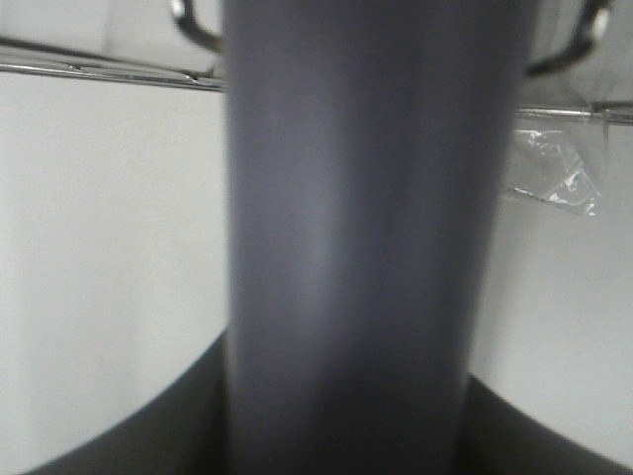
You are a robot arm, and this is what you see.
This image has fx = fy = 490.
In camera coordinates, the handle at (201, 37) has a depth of 5.9 inches.
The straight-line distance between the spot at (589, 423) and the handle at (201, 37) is 6.9 inches.
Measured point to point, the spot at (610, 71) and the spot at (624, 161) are 1.0 inches apart.
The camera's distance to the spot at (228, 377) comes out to 3.4 inches.
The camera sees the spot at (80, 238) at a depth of 7.1 inches.
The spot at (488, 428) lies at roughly 2.8 inches from the camera.
